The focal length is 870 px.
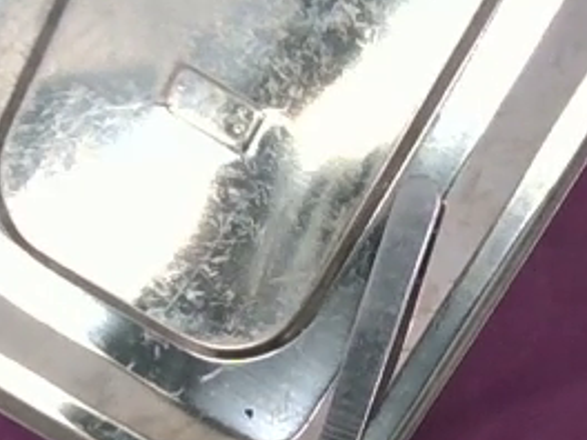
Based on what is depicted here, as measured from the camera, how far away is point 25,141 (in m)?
0.228

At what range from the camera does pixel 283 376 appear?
0.221m

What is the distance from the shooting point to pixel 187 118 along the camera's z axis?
222 mm

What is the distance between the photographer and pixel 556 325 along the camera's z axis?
8.36 inches

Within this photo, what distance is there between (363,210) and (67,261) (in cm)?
7.8

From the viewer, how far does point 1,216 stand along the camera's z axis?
22.9 cm

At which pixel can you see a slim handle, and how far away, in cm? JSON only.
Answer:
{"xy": [363, 365], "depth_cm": 21.8}

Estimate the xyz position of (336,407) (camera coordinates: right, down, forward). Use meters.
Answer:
(0.011, 0.048, 0.219)

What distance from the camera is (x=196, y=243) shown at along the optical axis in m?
0.223

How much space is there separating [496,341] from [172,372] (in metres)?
0.084

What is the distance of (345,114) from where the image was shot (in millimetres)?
217

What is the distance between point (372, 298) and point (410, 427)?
35 millimetres

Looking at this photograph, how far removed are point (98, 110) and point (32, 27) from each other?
1.03 inches

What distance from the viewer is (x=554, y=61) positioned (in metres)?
0.209

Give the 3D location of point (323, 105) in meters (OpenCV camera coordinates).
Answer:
(0.007, -0.027, 0.217)
